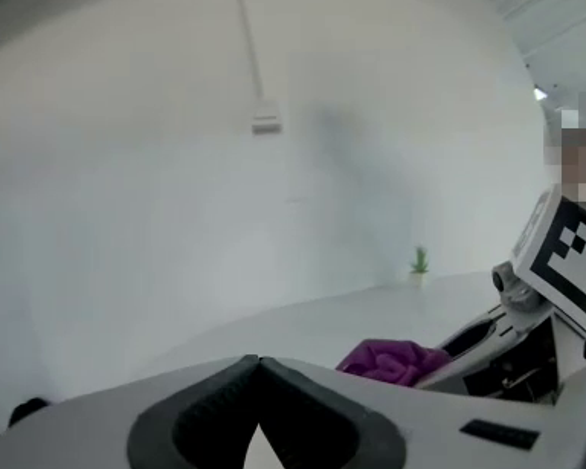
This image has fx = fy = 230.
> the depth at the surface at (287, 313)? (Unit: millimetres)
Somewhere near 617 millimetres.
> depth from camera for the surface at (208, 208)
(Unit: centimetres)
Its depth is about 62.3 centimetres.
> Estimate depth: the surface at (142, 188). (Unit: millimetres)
576 millimetres.
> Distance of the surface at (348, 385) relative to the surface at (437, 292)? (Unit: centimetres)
68.3 centimetres or so.
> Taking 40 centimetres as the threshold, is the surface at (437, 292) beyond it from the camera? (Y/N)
Y.
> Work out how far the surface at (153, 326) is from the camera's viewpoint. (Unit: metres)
0.587 metres or so.
